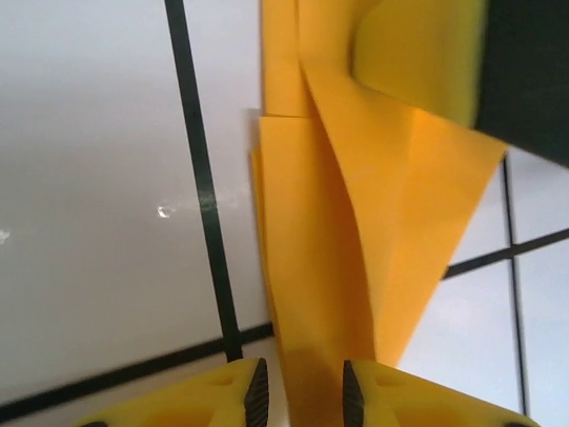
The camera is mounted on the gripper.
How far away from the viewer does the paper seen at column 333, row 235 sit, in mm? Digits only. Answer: 107
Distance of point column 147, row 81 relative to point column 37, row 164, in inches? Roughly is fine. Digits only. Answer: 1
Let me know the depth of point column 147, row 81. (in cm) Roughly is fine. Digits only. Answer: 9
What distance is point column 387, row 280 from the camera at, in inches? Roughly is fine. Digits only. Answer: 5
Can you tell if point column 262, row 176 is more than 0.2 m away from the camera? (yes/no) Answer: no
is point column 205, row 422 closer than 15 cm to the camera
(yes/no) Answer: yes
